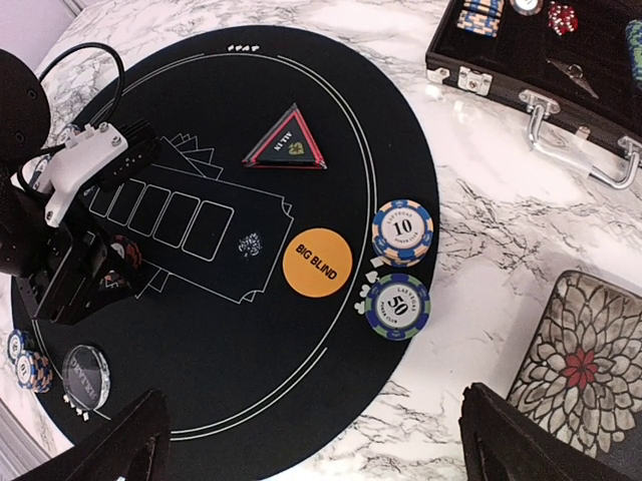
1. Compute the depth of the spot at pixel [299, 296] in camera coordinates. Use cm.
23.6 centimeters
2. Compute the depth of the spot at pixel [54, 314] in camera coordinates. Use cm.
18.1 centimeters
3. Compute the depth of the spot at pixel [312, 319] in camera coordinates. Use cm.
22.9 centimeters
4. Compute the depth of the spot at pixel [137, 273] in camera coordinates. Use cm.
26.2 centimeters
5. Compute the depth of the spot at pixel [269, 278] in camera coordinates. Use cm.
24.5 centimeters
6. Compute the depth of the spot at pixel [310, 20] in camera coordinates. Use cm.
33.5 centimeters
